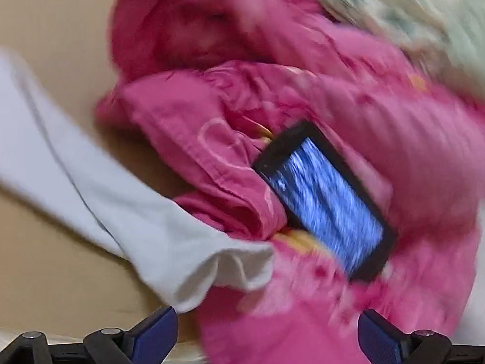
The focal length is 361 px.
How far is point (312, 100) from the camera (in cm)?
34.3
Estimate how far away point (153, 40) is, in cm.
29.4
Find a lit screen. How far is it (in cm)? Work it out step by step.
Position in the image: (327, 202)
Edges: (287, 160), (369, 255)
Span in pixels = √((369 − 287)² + (255 − 160)²) = 125 px
Real span ≈ 11.6 cm
Distance = focal length × real span / span in pixels = 361 × 11.6 / 125 = 33.5 cm
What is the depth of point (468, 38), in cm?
69.0
